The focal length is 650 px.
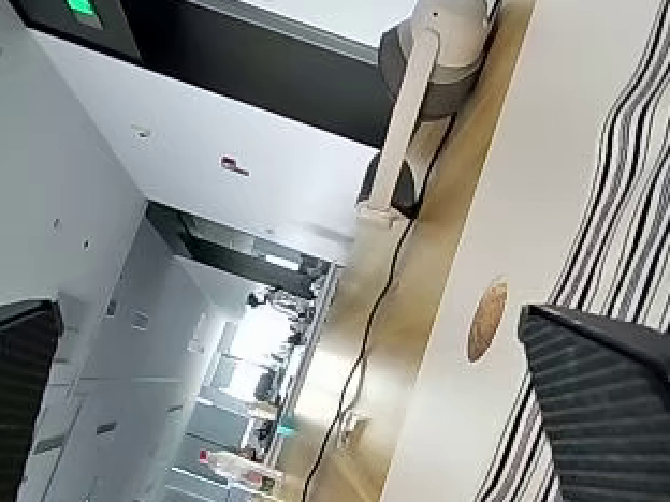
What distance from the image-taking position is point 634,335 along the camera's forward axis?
76 millimetres

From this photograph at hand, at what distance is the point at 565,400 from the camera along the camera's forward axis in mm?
86

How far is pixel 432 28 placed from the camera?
0.656 metres

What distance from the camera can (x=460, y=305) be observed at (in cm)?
41.1

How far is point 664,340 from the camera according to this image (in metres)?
0.075

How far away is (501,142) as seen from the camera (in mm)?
467
